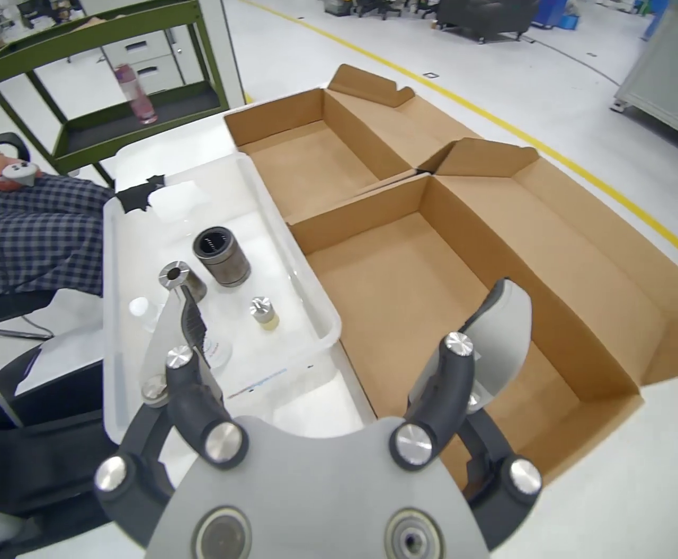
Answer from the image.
Q: Hey, how wide's the bearing?
A) 49 millimetres
B) 18 millimetres
C) 30 millimetres
A: A
Q: Say which is nearer to the lens: the green cart or the bearing.
A) the bearing
B) the green cart
A: A
Q: Length of the bearing?
A) 184 millimetres
B) 84 millimetres
C) 38 millimetres
A: B
